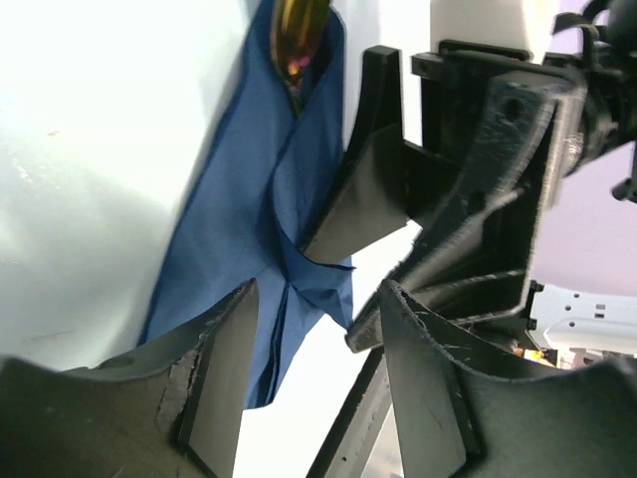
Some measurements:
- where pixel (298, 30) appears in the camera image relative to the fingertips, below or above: above
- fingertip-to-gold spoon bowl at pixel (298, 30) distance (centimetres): 11.1
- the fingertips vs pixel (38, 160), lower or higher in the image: lower
